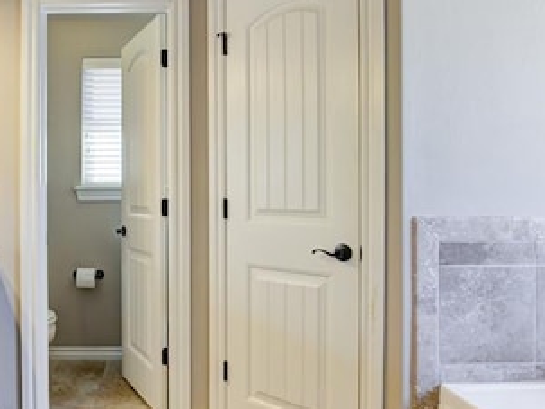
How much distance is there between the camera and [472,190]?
1753 millimetres

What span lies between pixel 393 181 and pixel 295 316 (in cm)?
63

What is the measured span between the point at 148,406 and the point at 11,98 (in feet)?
5.47

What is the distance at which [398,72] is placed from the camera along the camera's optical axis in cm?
169

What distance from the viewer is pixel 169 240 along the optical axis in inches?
81.0

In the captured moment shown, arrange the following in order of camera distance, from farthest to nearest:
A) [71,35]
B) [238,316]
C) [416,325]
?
[71,35]
[238,316]
[416,325]

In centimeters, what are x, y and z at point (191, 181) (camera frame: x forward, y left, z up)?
(205, 38, 11)

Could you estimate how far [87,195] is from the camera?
2893mm

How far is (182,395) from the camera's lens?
207 centimetres

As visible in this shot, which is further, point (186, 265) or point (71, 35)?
point (71, 35)

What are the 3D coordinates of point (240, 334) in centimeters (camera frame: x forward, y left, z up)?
(202, 16, -55)

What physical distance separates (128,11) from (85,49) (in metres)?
1.03

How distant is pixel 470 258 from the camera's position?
68.7 inches

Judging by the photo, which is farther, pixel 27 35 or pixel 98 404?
pixel 98 404

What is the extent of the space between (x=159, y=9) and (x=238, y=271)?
4.02ft

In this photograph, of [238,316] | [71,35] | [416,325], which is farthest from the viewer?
[71,35]

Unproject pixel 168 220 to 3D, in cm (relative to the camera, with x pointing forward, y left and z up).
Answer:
(208, 49, -7)

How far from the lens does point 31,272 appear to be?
75.3 inches

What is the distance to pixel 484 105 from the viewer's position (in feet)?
5.77

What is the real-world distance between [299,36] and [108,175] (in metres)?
1.67

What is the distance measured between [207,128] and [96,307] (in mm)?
1593

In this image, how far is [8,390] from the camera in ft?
6.28
